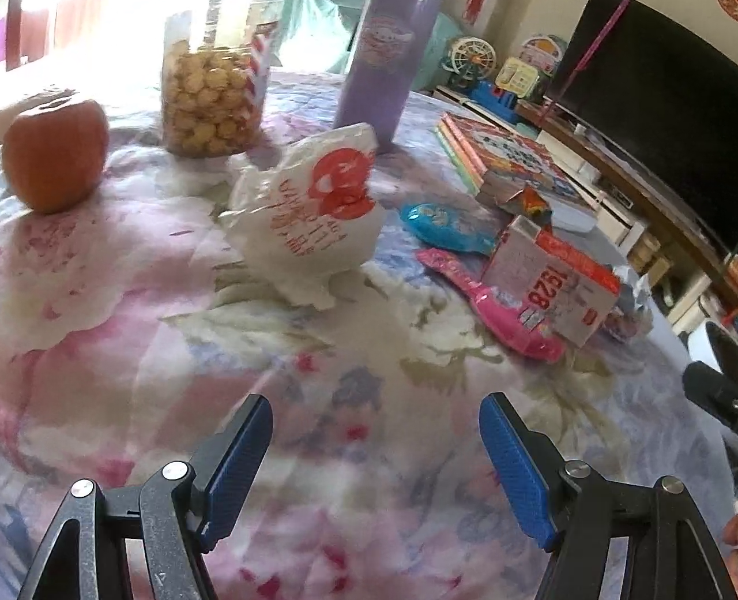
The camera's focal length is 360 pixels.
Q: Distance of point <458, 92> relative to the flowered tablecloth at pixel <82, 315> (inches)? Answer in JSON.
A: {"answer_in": 69.5}
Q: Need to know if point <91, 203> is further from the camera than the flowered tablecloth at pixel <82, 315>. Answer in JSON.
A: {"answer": true}
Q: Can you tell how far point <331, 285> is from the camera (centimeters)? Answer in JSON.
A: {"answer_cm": 17.9}
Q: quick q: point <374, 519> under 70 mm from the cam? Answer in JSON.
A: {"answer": false}
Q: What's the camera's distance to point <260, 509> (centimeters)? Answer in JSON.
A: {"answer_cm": 10.6}
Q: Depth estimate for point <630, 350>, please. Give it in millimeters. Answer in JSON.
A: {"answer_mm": 211}
